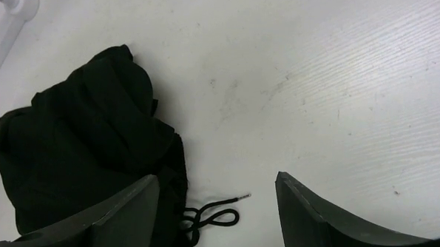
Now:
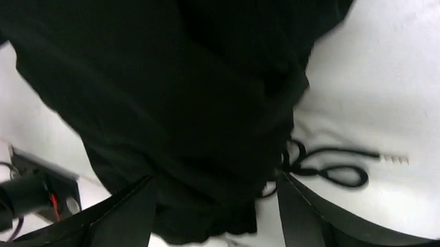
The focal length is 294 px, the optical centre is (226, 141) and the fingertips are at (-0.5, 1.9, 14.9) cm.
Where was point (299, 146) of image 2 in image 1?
[194, 210]
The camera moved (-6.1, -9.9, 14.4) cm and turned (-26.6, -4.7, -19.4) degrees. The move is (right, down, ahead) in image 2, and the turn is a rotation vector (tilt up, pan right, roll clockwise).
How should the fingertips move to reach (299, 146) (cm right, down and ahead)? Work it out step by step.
Match in image 1: (194, 210)
Lens distortion: small
Corrected for the turn = (194, 210) rotated by (26.6, 4.7, 19.4) degrees = (220, 63)
Disparity in y = 63 - 146 = -83 px
Pixels from centre = 63 - 141 = -78 px
Depth = (focal length × move down - pixels from centre × move ahead) / disparity = (294 × (-9.9) - (-78) × 14.4) / (-83) = (-2910.6 - (-1123.2)) / (-83) = -1787.4 / (-83) = 21.5 cm
Right of the camera = (x - centre x) × depth / focal length = (299 - 226) × 21.5 / 294 = 5.3 cm
Down from the camera = (y - centre y) × depth / focal length = (146 - 141) × 21.5 / 294 = 0.4 cm
Offset = (right, down, depth) - fingertips = (5.3, 0.4, 21.5) - (-0.5, 1.9, 14.9) = (5.8, -1.5, 6.6) cm
Between the fingers? no
